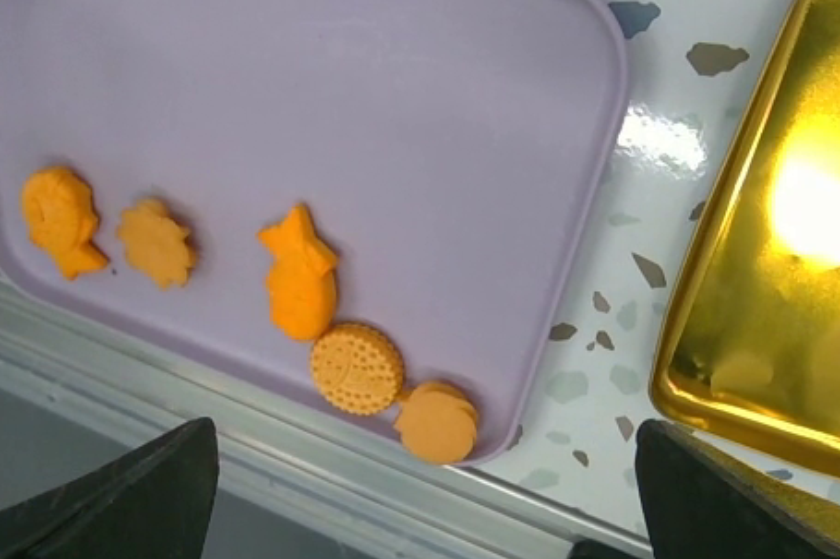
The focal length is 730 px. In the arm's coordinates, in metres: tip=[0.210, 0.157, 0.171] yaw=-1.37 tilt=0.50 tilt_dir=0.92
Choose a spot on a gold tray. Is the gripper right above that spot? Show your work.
Gold tray: at (833, 340)
Spot straight below the gripper: (571, 202)
Error right in the image ≈ 0.104 m
Error up in the image ≈ -0.043 m
Image right, in the arm's axes = (cos(yaw), sin(yaw)) = (cos(-1.37), sin(-1.37)) = (0.199, -0.980)
Image up, in the arm's axes = (-sin(yaw), cos(yaw)) = (0.980, 0.199)
Move = error right × image right + error up × image up = 0.104 × (0.199, -0.980) + (-0.043) × (0.980, 0.199) = (-0.021, -0.110) m
Goal = tip + move = (0.210, 0.157) + (-0.021, -0.110) = (0.189, 0.047) m
Distance to move = √((-0.021)² + (-0.110)²) = 0.112 m
Lined up (within 0.02 m)? 0.112 ≥ 0.02, so no
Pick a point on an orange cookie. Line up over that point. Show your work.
Orange cookie: at (357, 368)
Spot straight below the gripper: (571, 202)
Error right in the image ≈ -0.092 m
Error up in the image ≈ -0.088 m
Image right, in the arm's axes = (cos(yaw), sin(yaw)) = (cos(-1.37), sin(-1.37)) = (0.199, -0.980)
Image up, in the arm's axes = (-sin(yaw), cos(yaw)) = (0.980, 0.199)
Move = error right × image right + error up × image up = -0.092 × (0.199, -0.980) + (-0.088) × (0.980, 0.199) = (-0.105, 0.073) m
Goal = tip + move = (0.210, 0.157) + (-0.105, 0.073) = (0.105, 0.230) m
Distance to move = √((-0.105)² + 0.073²) = 0.128 m
Lined up before moving (within 0.02 m)? 0.128 ≥ 0.02, so no
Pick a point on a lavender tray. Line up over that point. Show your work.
Lavender tray: at (229, 58)
Spot straight below the gripper: (571, 202)
Error right in the image ≈ -0.145 m
Error up in the image ≈ 0.048 m
Image right, in the arm's axes = (cos(yaw), sin(yaw)) = (cos(-1.37), sin(-1.37)) = (0.199, -0.980)
Image up, in the arm's axes = (-sin(yaw), cos(yaw)) = (0.980, 0.199)
Move = error right × image right + error up × image up = -0.145 × (0.199, -0.980) + 0.048 × (0.980, 0.199) = (0.018, 0.152) m
Goal = tip + move = (0.210, 0.157) + (0.018, 0.152) = (0.228, 0.309) m
Distance to move = √(0.018² + 0.152²) = 0.153 m
Lined up before moving (within 0.02 m)? 0.153 ≥ 0.02, so no
